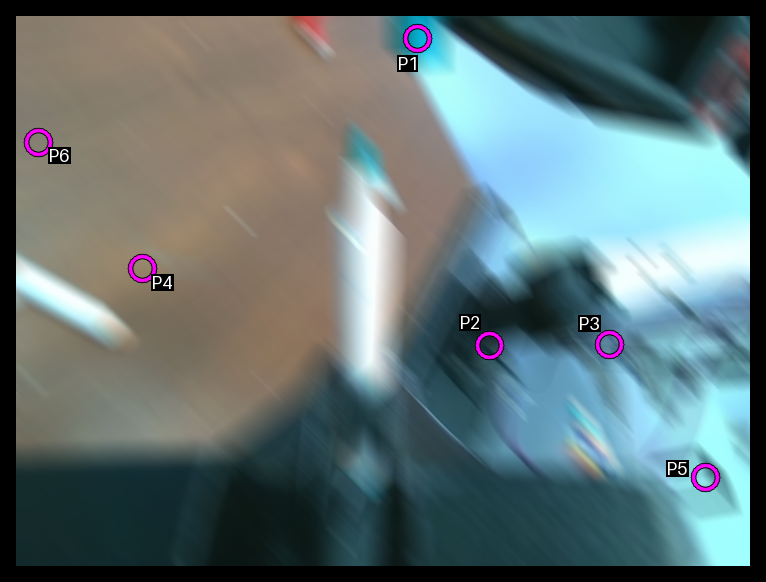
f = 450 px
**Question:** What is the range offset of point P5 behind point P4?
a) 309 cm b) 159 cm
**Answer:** b

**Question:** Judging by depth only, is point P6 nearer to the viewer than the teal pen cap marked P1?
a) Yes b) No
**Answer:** b

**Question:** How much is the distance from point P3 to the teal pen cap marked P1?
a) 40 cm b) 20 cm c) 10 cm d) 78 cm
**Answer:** d

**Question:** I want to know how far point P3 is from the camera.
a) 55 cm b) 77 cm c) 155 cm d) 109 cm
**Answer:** b

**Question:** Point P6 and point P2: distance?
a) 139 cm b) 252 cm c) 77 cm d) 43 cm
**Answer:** d

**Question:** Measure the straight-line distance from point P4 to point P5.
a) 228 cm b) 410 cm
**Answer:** a

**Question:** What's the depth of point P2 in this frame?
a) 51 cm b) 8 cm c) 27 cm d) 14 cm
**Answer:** a

